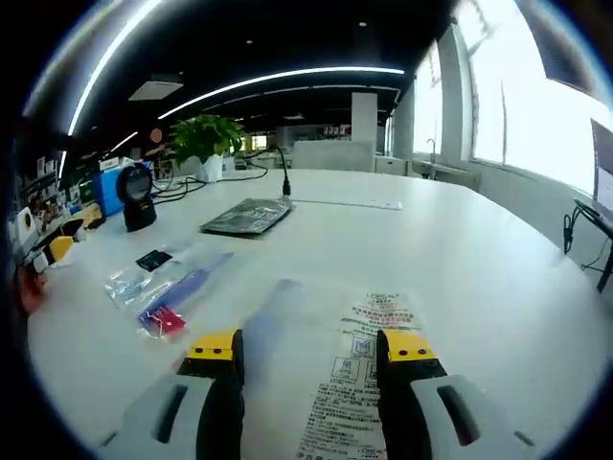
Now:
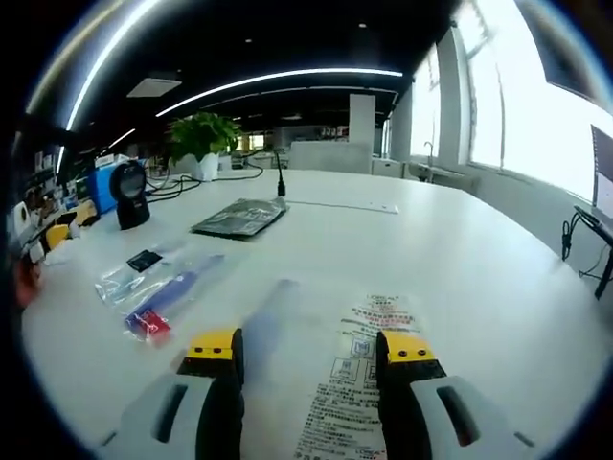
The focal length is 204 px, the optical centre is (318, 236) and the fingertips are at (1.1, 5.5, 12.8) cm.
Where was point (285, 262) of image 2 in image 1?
[290, 261]
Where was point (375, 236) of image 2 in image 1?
[380, 232]
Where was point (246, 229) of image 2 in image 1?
[254, 227]
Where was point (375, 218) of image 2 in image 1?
[379, 215]
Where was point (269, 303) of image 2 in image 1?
[270, 303]
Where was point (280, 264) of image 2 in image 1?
[284, 264]
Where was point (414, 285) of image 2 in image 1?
[415, 282]
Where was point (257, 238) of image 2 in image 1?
[265, 236]
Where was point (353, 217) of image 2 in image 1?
[358, 214]
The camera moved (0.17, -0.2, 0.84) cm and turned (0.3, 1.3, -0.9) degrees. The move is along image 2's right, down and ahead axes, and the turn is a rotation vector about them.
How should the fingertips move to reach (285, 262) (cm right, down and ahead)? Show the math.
In image 1: (290, 261)
Lens distortion: small
With the camera's turn undone = (290, 261) rotated by (-0.3, -1.3, 0.9) degrees = (285, 262)
Shift in x = 285 − 285 = 0 px, too small to triangulate
Depth by eye ≈ 20.8 cm
Right of the camera = (x − centre x) × depth ÷ focal length = (285 − 318) × 20.8 ÷ 204 = -3.4 cm
Down from the camera = (y − centre y) × depth ÷ focal length = (262 − 236) × 20.8 ÷ 204 = 2.7 cm
From the fingertips = (right, down, depth) − fingertips = (-3.4, 2.7, 20.8) − (1.1, 5.5, 12.8) = (-4.5, -2.8, 8.0) cm
If I closed now, would that point be between the fingertips? no
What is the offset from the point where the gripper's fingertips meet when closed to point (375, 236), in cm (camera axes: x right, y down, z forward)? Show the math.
In image 1: (380, 232)
Lens distortion: small
With the camera's turn undone = (380, 232) rotated by (-0.3, -1.3, 0.9) degrees = (375, 234)
Shift in y = 234 − 236 = -2 px, too small to triangulate
Depth by eye ≈ 27.4 cm
Right of the camera ≈ 7.9 cm
Down from the camera ≈ -0.1 cm
From the fingertips = (right, down, depth) − fingertips = (7.9, -0.1, 27.4) − (1.1, 5.5, 12.8) = (6.8, -5.6, 14.6) cm
If I closed now, would that point be between the fingertips? no
